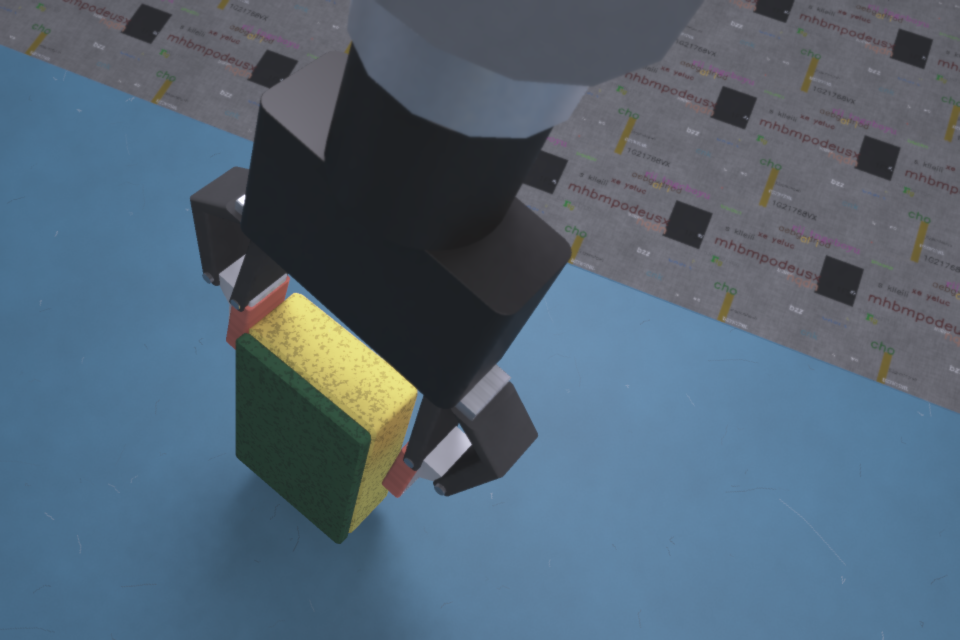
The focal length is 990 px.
[request] Does the surface at (374, 369) appear closer to the camera than the surface at (830, 235) in this picture?
A) No
B) Yes
[reply] B)
[request] Depth check: which is nearer the camera, the surface at (195, 516) or the sponge at (318, 415)?
A) the surface at (195, 516)
B) the sponge at (318, 415)
[reply] B)
[request] The surface at (390, 429) vs the surface at (530, 261), which is nearer the lens?
A) the surface at (530, 261)
B) the surface at (390, 429)
[reply] A)
[request] From the camera, how far is the surface at (355, 351)?
A) 7.6 inches
B) 15.2 inches
[reply] B)
[request] How far back from the lens is the surface at (429, 508)?
A) 34.7 inches
B) 18.8 inches
[reply] B)
[request] What distance is there between the surface at (195, 516) and the sponge at (318, 415)?
A) 8.9 inches
B) 5.4 inches
[reply] B)
